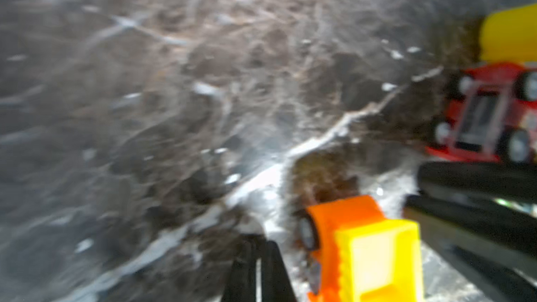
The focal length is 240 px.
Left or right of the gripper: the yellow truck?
That's right.
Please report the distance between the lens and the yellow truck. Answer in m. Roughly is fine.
0.08 m or so.
